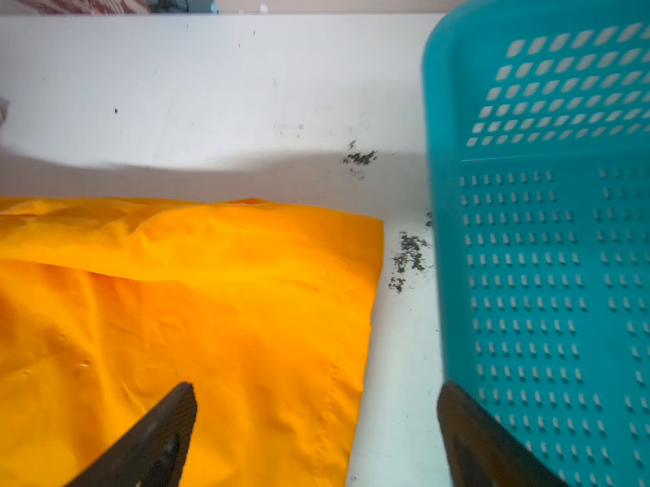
depth to the teal basket at (x=562, y=106):
17.8 centimetres.
the spot at (x=577, y=344) distance from lens:
19.6 centimetres.
Euclidean the spot at (x=124, y=36)–the teal basket at (x=562, y=106):
42.8 centimetres.
the spot at (x=5, y=325) range from camera:
23.0 centimetres.
measured depth of the spot at (x=371, y=155):
24.3 centimetres.
est. distance the spot at (x=607, y=172) to the spot at (x=99, y=260):
38.6 centimetres.
viewer distance to the spot at (x=99, y=260):
20.2 centimetres.
distance the spot at (x=577, y=344) to the spot at (x=371, y=155):
20.0 centimetres.
